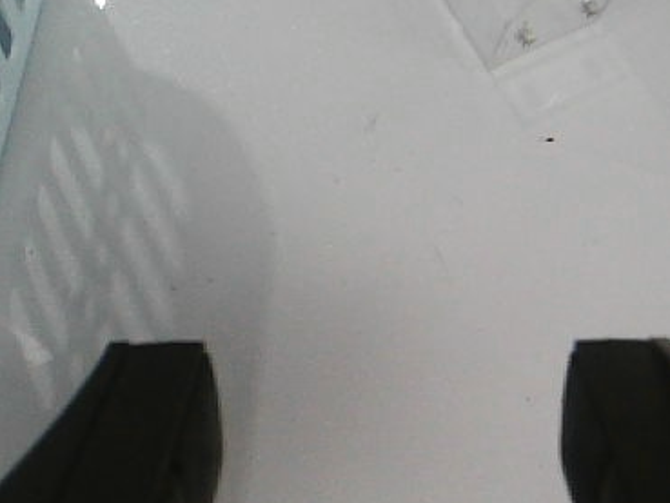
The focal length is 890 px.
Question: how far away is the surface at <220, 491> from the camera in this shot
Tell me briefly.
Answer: I'd estimate 30.5 centimetres.

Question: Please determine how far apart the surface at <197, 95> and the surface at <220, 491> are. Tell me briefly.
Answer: About 14.5 centimetres, straight-line.

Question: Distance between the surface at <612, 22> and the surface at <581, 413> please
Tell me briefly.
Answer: approx 29.5 centimetres

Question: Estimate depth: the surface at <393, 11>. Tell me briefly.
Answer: 36.1 centimetres or so.

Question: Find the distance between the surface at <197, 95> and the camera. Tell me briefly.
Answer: Around 34.4 centimetres.

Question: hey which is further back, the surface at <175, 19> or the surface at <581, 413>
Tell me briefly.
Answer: The surface at <175, 19>.

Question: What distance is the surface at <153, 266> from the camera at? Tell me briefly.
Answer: Close to 32.5 centimetres.

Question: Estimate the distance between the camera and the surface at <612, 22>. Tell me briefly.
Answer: Roughly 36.5 centimetres.

